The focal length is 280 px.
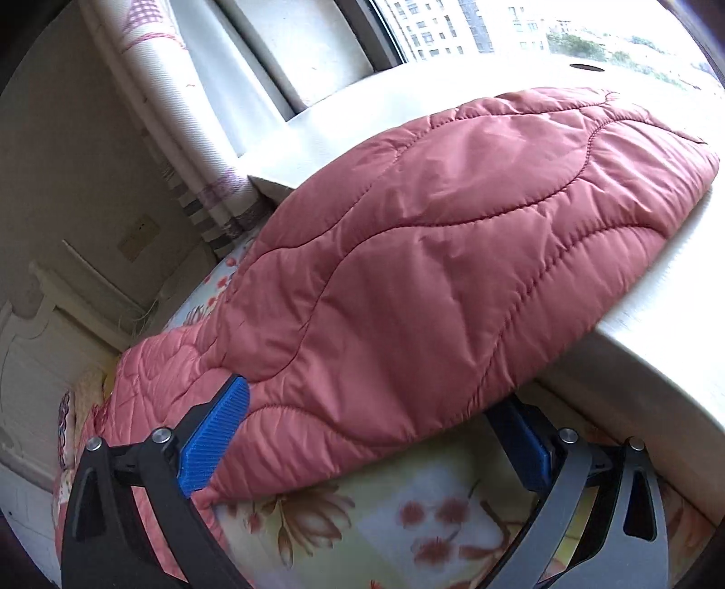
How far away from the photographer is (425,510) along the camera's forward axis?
10.0 cm

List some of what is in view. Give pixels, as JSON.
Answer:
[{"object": "window", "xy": [453, 27]}]

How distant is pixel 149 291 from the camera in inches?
33.92

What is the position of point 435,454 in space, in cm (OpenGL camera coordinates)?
(3.4, -7.4, -11.5)

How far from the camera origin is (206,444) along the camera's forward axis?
2.78 inches

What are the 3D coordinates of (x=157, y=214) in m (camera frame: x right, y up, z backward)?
(-0.752, 0.308, -0.784)

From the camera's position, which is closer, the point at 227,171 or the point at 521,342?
the point at 521,342

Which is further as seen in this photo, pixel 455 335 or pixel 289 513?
pixel 289 513

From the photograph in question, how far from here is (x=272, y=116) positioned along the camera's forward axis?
43.7 cm

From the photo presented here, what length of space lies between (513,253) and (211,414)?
4.06 inches

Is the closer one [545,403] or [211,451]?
[211,451]

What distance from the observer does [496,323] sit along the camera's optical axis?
6.2cm

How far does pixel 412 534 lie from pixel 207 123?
0.421 m

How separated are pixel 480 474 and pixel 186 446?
11.7cm

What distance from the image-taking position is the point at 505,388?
0.061 metres

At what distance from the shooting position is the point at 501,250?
6.3cm

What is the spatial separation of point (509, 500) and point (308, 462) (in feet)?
0.291

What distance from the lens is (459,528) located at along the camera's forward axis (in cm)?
8.9
